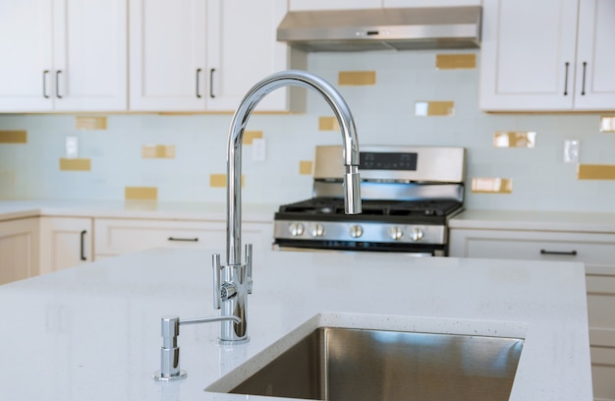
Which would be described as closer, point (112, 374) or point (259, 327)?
point (112, 374)

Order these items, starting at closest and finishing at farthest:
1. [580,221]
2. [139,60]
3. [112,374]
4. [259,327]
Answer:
[112,374]
[259,327]
[580,221]
[139,60]

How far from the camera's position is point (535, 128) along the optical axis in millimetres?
4004

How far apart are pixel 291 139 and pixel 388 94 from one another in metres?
0.55

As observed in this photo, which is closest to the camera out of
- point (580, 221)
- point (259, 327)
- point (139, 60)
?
point (259, 327)

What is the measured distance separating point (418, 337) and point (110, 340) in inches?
22.2

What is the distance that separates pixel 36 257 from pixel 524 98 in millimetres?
2408

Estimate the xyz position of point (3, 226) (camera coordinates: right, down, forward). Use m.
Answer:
(-1.39, 0.12, 3.79)

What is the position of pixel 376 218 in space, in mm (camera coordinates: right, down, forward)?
(298, 78, 3564)

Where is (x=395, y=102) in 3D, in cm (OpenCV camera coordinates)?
(44, -49, 418)

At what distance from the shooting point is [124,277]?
1963 millimetres

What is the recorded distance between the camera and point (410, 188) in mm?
4125

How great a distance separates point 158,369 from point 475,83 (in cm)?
317

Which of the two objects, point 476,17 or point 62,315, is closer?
point 62,315

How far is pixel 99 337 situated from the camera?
1373 mm

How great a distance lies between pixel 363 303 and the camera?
5.54ft

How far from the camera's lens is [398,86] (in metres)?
4.18

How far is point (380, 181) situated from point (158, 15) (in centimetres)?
137

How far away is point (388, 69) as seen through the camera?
4180mm

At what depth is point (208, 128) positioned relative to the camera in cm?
442

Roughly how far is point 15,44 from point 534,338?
3561 mm

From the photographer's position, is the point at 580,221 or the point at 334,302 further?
the point at 580,221

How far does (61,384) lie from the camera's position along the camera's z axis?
1109 mm
